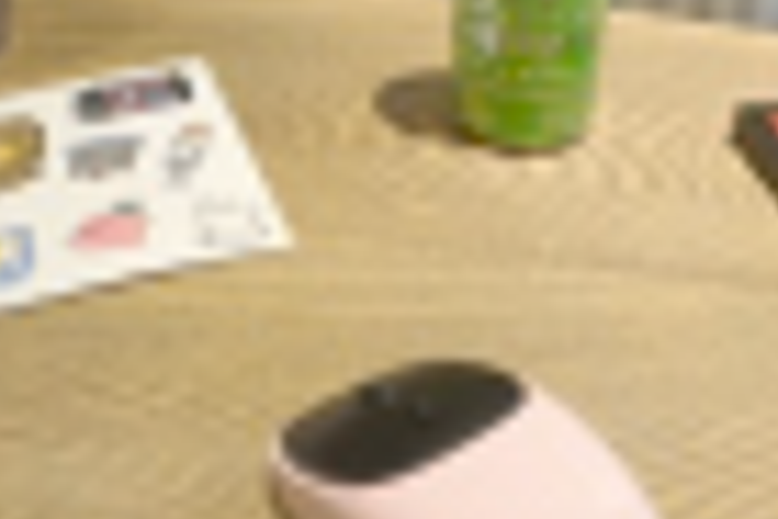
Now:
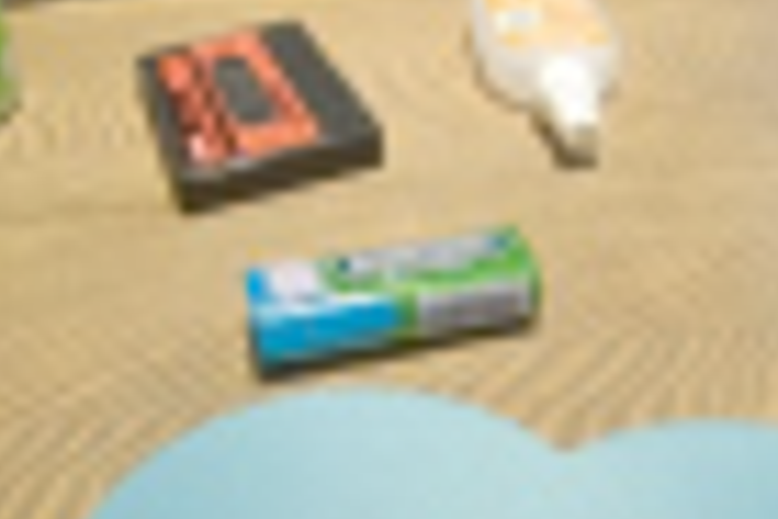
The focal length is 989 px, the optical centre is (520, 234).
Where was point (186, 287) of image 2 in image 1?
out of view
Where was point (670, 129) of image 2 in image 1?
out of view
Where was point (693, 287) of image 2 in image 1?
out of view
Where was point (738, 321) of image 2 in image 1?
out of view
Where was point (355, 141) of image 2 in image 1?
out of view
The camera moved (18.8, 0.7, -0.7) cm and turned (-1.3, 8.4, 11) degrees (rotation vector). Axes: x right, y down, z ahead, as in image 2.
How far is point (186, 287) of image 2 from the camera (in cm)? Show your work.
Match in image 1: out of view, so can't triangulate
Depth by eye ≈ 30.5 cm
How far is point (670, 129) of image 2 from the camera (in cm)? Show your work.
Match in image 1: out of view, so can't triangulate
Depth by eye ≈ 39.2 cm
